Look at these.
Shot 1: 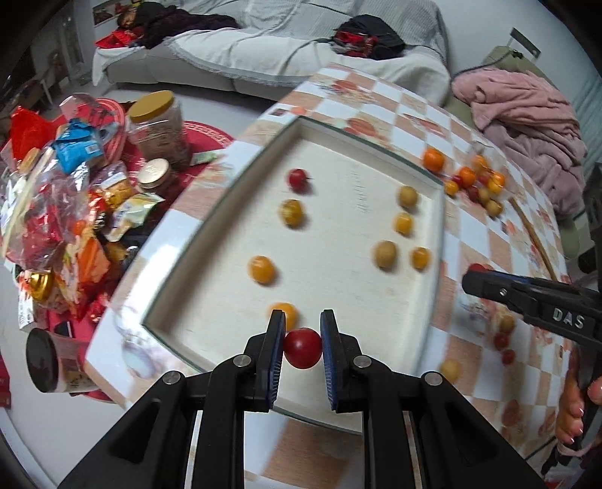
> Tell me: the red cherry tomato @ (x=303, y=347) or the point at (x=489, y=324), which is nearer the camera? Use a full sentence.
Checking the red cherry tomato @ (x=303, y=347) against the point at (x=489, y=324), the one with less depth is the red cherry tomato @ (x=303, y=347).
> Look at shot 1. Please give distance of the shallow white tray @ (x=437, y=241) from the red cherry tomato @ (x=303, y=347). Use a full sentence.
The distance of the shallow white tray @ (x=437, y=241) from the red cherry tomato @ (x=303, y=347) is about 18.8 cm.
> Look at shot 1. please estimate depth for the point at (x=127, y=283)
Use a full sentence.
Looking through the camera, the point at (x=127, y=283) is about 17.8 cm away.
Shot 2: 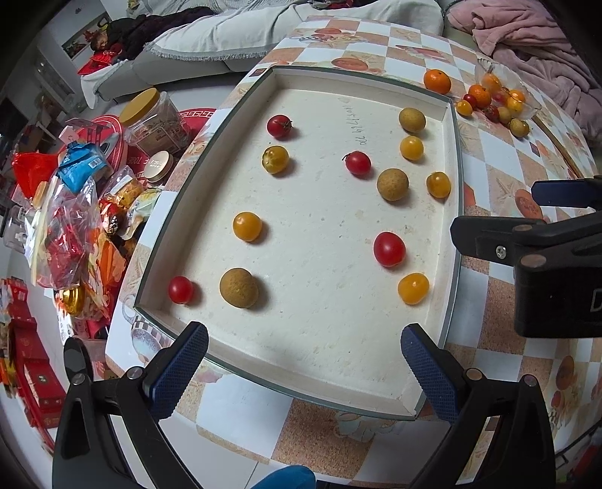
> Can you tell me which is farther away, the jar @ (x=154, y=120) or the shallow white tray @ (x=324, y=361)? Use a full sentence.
Measured from the camera, the farther of the jar @ (x=154, y=120) and the shallow white tray @ (x=324, y=361) is the jar.
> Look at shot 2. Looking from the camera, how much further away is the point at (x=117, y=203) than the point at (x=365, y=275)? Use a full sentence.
The point at (x=117, y=203) is more remote from the camera than the point at (x=365, y=275) by 19.1 cm.
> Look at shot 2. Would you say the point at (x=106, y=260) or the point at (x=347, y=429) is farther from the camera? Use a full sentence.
Of the point at (x=106, y=260) and the point at (x=347, y=429), the more remote from the camera is the point at (x=106, y=260).
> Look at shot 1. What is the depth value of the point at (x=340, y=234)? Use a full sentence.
From the lens, the point at (x=340, y=234) is about 22.6 cm away.
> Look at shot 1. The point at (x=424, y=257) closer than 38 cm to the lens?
yep
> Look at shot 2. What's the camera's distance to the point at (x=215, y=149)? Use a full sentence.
The distance between the lens and the point at (x=215, y=149) is 18.1 cm.
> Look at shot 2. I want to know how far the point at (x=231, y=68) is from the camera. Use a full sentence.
The distance from the camera to the point at (x=231, y=68) is 87.1 cm.
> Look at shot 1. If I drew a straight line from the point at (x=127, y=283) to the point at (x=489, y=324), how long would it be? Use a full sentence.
The distance from the point at (x=127, y=283) to the point at (x=489, y=324) is 41.1 cm.
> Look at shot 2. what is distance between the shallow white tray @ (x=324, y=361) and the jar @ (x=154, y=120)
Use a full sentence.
Between the shallow white tray @ (x=324, y=361) and the jar @ (x=154, y=120), the distance is 50.7 cm.
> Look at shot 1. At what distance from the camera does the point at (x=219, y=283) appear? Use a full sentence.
The point at (x=219, y=283) appears at a camera distance of 19.1 cm.
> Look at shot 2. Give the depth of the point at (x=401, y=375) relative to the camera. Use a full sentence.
The camera is separated from the point at (x=401, y=375) by 13.8 cm.
